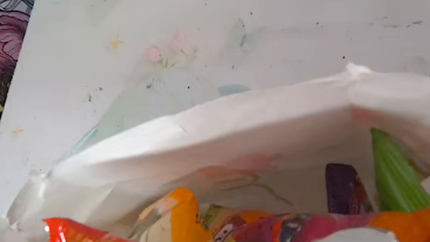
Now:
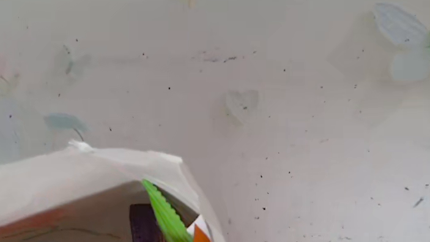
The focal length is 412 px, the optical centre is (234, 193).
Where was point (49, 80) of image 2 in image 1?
[224, 53]
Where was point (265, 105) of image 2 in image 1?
out of view
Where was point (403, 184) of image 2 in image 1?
out of view
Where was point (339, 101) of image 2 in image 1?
out of view
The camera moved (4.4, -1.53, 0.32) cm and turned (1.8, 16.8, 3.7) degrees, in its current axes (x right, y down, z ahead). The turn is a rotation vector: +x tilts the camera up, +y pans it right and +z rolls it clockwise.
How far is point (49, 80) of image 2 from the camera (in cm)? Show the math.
Match in image 1: (224, 53)
Lens distortion: small, but non-square pixels can throw off triangulation
Depth: about 44.7 cm
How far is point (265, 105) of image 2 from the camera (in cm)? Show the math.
Match in image 1: out of view, so can't triangulate
Depth: about 39.6 cm
